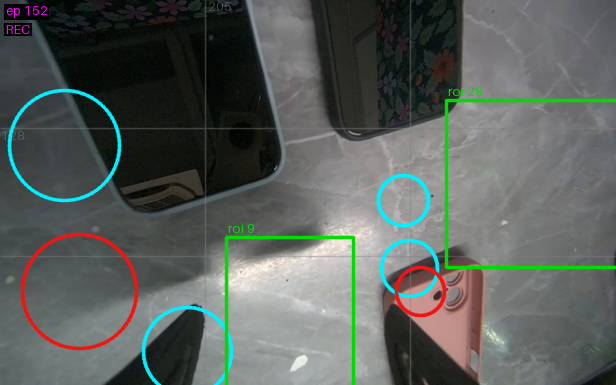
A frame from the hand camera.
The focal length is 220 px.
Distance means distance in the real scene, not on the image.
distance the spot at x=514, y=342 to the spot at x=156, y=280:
30.3 cm
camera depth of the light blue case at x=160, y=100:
8.7 cm
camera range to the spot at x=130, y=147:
8.7 cm
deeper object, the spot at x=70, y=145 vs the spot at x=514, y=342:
the spot at x=514, y=342
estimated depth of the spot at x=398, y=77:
10.8 cm
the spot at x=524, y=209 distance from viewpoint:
16.4 cm
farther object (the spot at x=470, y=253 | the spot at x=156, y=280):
the spot at x=470, y=253
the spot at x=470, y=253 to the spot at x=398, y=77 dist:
13.5 cm
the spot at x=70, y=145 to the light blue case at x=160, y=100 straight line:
4.1 cm
